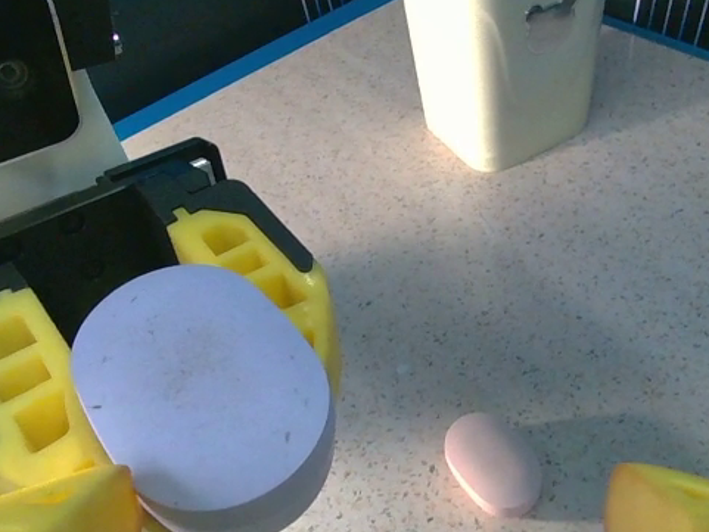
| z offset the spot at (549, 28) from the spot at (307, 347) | 30.3 cm. |
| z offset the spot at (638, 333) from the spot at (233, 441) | 26.9 cm. |
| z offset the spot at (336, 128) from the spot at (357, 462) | 24.0 cm. |
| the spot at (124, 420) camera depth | 10.2 cm. |
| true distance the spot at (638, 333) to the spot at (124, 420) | 34.9 cm. |
